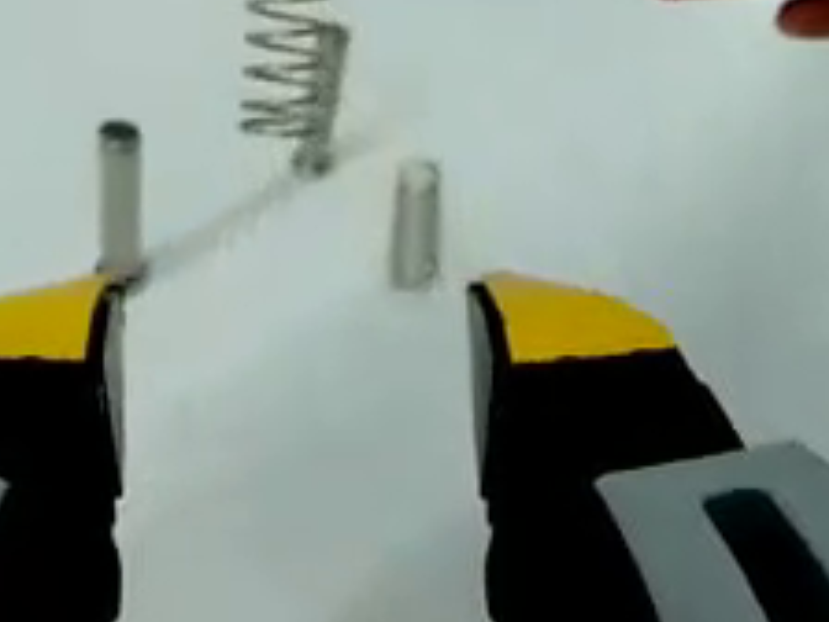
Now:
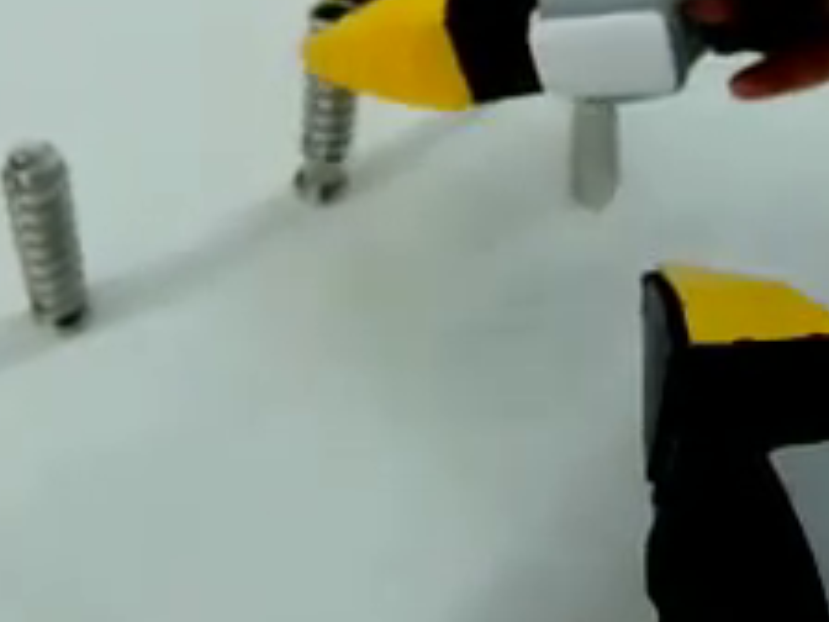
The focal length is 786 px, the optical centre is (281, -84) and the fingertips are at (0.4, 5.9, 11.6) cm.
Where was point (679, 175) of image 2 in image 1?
[513, 237]
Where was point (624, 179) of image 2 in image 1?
[446, 257]
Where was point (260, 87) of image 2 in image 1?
[61, 170]
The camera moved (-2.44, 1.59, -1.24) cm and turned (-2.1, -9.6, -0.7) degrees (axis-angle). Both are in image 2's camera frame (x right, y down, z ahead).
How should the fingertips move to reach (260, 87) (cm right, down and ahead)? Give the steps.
Match in image 1: (61, 170)
Lens distortion: too large to triangulate
Depth by eye ≈ 29.0 cm
Right of the camera = (x - centre x) · depth / focal length = (260 - 281) · 29.0 / 786 = -0.8 cm
Down from the camera = (y - centre y) · depth / focal length = (87 - (-84)) · 29.0 / 786 = 6.3 cm
Offset = (right, down, depth) - fingertips = (-0.8, 6.3, 29.0) - (0.4, 5.9, 11.6) = (-1.2, 0.4, 17.4) cm
Between the fingers? no
